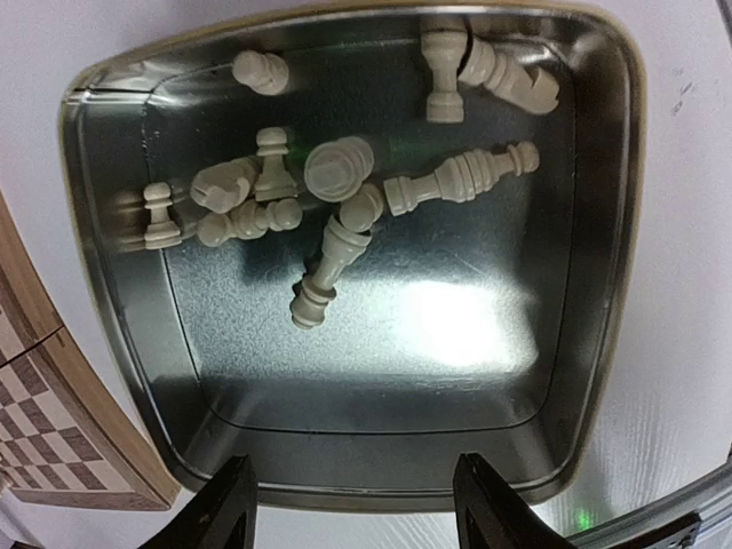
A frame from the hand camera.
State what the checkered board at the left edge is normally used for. Playing board games such as chess.
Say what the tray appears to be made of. The tray seems to be made of shiny metal.
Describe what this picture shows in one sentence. A shiny metal tray holding scattered cream-coloured chess pieces sits on a white surface, with part of a checkered board at the left and two dark gripper fingers at the bottom edge.
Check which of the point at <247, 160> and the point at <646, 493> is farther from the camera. the point at <646, 493>
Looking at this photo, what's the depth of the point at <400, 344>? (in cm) approximately 17.7 centimeters
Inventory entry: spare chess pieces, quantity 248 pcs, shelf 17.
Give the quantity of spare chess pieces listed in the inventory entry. 248 pcs
